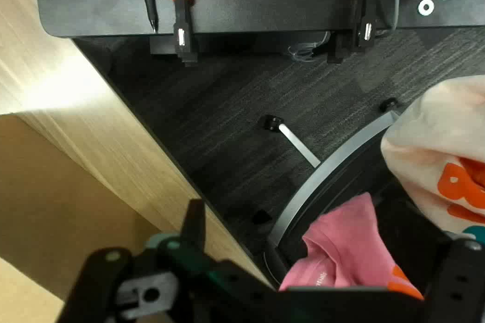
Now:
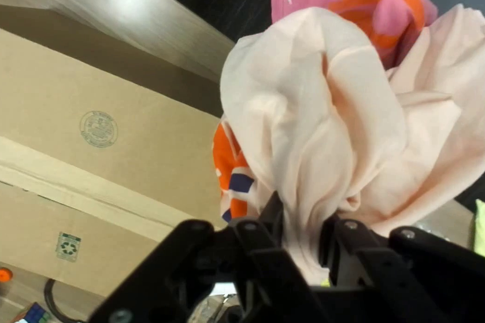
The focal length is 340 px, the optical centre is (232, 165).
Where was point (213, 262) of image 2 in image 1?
on the gripper
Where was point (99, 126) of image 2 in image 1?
out of view
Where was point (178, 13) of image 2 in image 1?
[162, 166]
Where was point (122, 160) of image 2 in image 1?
out of view
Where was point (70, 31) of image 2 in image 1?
[26, 167]
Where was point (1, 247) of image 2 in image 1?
out of view
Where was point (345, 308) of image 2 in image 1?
on the gripper
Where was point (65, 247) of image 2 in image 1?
out of view
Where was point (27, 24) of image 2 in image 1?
out of view
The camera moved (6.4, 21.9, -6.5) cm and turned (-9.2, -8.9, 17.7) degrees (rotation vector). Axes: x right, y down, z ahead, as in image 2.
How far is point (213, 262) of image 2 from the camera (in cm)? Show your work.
Match in image 1: it moves with the camera, so can't triangulate
Depth by eye ≈ 10.5 cm
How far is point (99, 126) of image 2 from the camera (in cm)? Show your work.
Match in image 1: out of view, so can't triangulate
Depth by eye ≈ 44.8 cm
